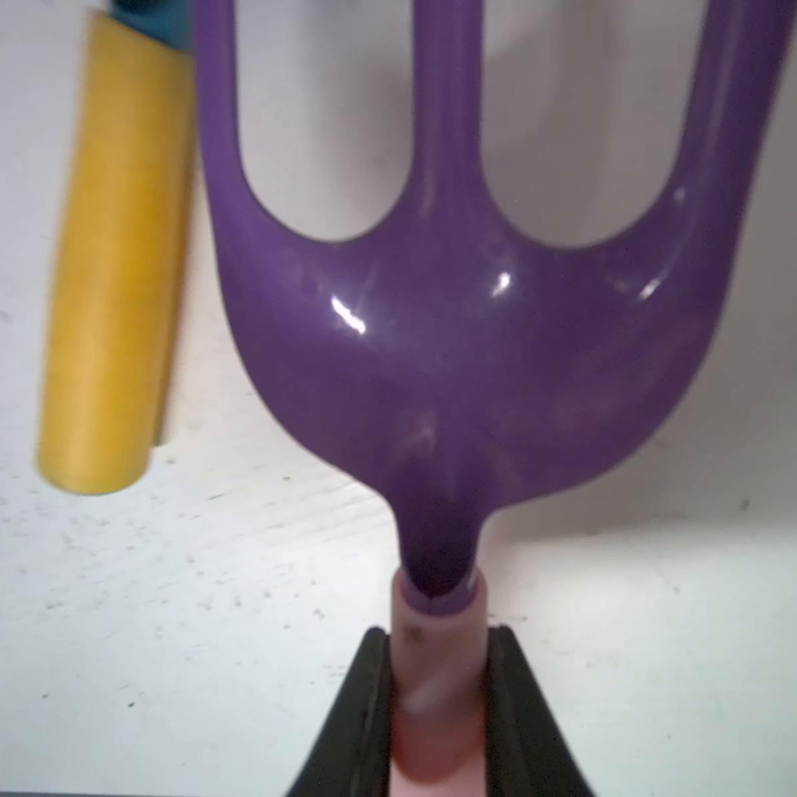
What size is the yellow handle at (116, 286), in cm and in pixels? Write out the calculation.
Real span ≈ 9.6 cm
Endpoints: (93, 494), (144, 36)
Span in the image = √((144 - 93)² + (494 - 36)²) = 461 px
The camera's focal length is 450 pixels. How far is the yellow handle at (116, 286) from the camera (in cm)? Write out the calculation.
Distance from the camera = focal length × real span / span in the image = 450 × 9.6 / 461 = 9.4 cm
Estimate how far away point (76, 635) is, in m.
0.183
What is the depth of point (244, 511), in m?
0.134
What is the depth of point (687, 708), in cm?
11.9
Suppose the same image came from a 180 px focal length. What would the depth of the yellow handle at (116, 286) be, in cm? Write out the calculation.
Distance from the camera = focal length × real span / span in the image = 180 × 9.6 / 461 = 3.7 cm
